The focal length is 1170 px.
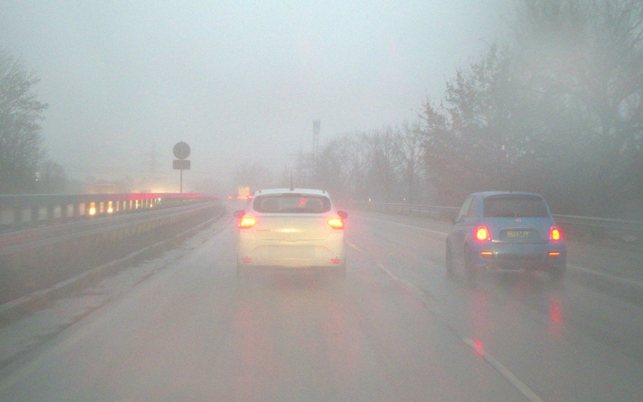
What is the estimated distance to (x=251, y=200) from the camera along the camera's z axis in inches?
674

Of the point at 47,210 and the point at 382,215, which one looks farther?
the point at 47,210

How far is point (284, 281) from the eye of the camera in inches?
670

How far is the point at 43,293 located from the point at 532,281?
7.30 m

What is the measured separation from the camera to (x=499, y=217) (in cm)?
1798

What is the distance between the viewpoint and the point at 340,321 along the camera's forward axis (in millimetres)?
17061

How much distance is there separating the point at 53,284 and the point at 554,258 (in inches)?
295

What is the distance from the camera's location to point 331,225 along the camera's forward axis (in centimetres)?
1716

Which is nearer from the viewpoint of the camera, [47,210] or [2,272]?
[2,272]

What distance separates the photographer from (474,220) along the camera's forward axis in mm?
18044

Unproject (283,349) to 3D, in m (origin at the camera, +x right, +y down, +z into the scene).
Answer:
(-0.55, 2.14, 17.03)

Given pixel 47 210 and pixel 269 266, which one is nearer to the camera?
pixel 269 266

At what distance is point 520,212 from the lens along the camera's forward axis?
18.0m

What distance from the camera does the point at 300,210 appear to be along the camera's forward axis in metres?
17.2

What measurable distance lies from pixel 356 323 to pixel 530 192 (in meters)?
3.45

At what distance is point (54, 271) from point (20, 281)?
2406 mm

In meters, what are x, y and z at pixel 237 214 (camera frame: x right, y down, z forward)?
(-1.23, 0.19, 17.16)

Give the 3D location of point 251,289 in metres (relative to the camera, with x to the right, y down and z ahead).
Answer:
(-1.01, 1.28, 16.97)

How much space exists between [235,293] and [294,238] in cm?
116

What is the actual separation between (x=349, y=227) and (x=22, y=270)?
5357 millimetres

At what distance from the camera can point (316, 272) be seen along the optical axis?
56.1ft
